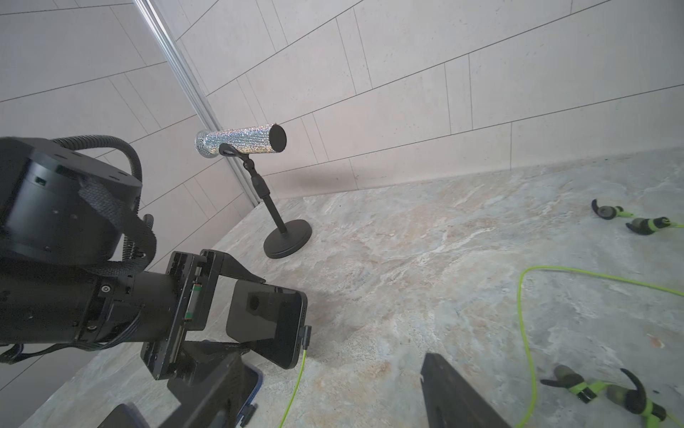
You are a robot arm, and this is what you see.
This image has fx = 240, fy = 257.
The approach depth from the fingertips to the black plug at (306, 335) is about ten centimetres.
